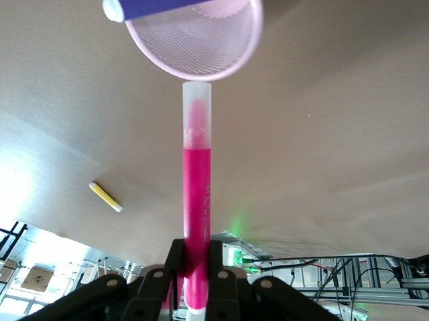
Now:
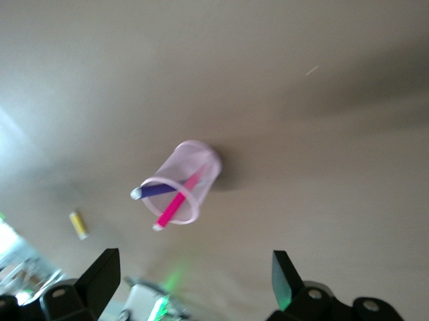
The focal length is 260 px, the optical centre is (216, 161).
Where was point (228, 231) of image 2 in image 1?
[300, 105]
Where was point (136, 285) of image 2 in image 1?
hidden
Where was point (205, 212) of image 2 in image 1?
[255, 87]
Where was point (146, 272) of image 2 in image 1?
hidden
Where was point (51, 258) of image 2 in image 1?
[104, 248]
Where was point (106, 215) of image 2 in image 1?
[127, 169]
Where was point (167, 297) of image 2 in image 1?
[238, 243]
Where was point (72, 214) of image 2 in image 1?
[91, 184]
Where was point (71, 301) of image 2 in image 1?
on the gripper
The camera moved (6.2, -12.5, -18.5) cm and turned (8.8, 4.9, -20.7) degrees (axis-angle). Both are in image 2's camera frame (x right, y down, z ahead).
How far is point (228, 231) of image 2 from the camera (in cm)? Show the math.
In image 1: (300, 105)
Lens distortion: small
With the camera's turn undone = (300, 105) rotated by (-8.8, -4.9, 20.7) degrees = (282, 174)
Parallax in y = 174 - 231 = -57 px
Pixels from centre = 174 - 161 = 13 px
Depth = (focal length * move down - pixels from centre * move ahead) / parallax = (260 * (-12.5) - 13 * (-18.5)) / (-57) = (-3250 - (-240.5)) / (-57) = -3009.5 / (-57) = 52.8 cm
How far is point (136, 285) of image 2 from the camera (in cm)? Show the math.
In image 1: hidden, so can't triangulate
Estimated depth: about 95.0 cm
